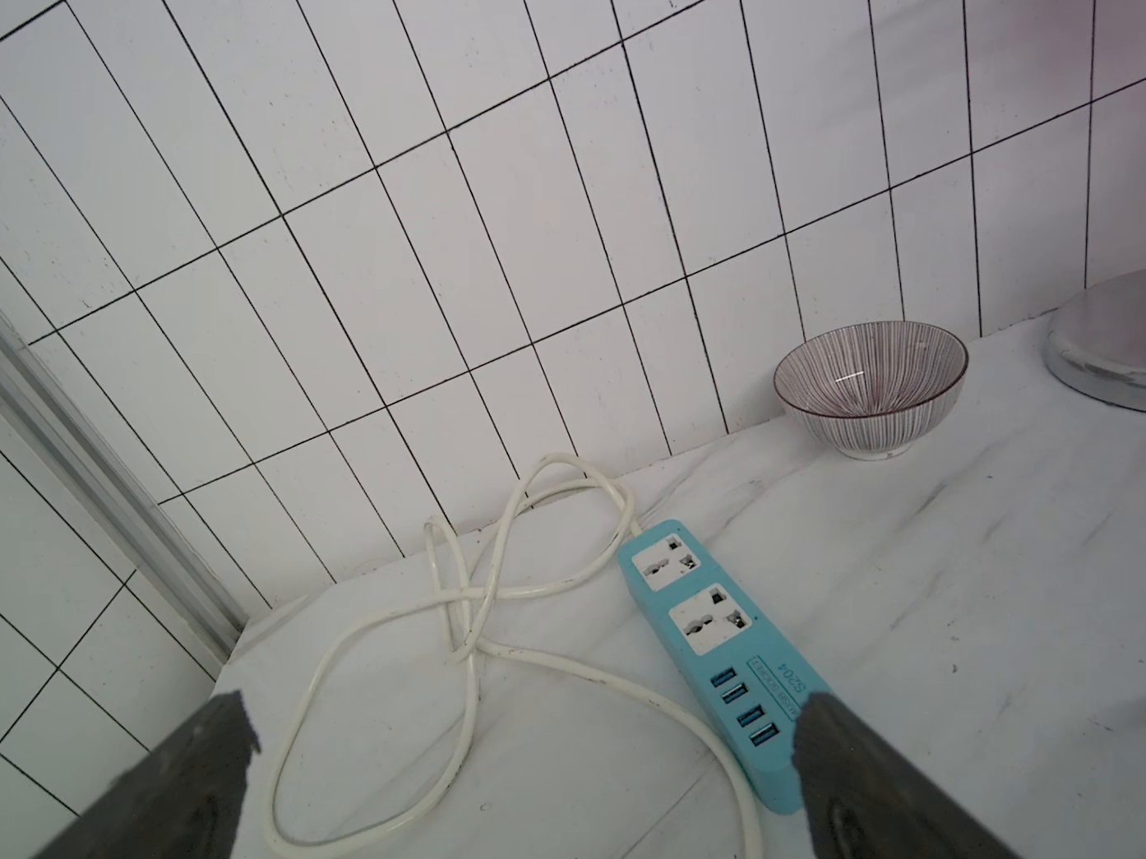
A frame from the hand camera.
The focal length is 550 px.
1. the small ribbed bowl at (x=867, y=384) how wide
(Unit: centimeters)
11.1 centimetres
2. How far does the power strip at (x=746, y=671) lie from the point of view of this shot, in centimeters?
26.0 centimetres
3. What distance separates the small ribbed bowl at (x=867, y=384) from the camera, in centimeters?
40.1 centimetres
